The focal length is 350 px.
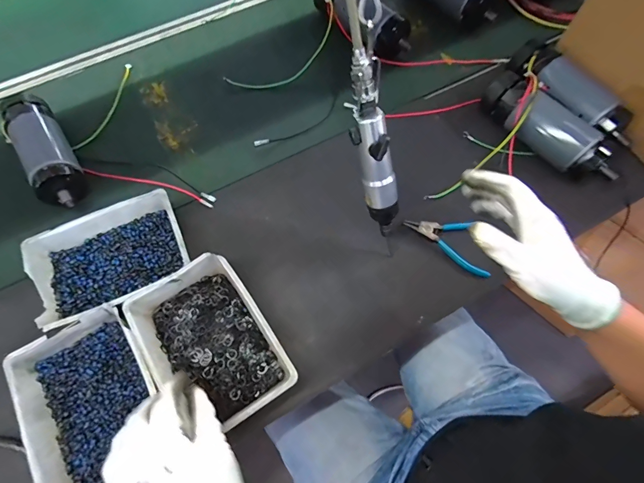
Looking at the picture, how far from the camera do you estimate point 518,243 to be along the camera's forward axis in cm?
34.7

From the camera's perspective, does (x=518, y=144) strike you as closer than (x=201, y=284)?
No

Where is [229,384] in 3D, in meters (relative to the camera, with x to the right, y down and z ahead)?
(-0.117, 0.181, 0.441)

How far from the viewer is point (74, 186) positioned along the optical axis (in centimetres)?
56.4

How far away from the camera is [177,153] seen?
0.624m

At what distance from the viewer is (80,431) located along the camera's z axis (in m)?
0.429

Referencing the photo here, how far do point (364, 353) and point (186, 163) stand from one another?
1.422ft

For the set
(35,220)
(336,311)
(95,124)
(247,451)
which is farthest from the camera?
(247,451)

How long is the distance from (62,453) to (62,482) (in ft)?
0.103

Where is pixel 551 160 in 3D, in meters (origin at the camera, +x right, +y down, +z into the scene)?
(0.378, -0.133, 0.576)

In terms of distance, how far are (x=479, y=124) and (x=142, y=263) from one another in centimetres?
61.3

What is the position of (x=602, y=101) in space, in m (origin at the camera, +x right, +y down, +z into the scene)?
(0.475, -0.238, 0.593)

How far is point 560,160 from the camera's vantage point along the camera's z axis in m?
0.566

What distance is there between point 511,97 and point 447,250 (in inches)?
11.46

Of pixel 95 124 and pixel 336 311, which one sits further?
pixel 95 124

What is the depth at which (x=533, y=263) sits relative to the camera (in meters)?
0.346

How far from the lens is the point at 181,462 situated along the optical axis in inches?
11.65

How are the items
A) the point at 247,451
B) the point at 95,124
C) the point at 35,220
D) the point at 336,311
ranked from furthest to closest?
the point at 247,451 → the point at 95,124 → the point at 35,220 → the point at 336,311

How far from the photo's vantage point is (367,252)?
1.723 feet

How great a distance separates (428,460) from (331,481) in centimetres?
16.2

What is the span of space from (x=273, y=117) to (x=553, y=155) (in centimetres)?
48.1

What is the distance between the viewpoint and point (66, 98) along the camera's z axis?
692mm

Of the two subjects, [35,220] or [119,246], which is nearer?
[119,246]
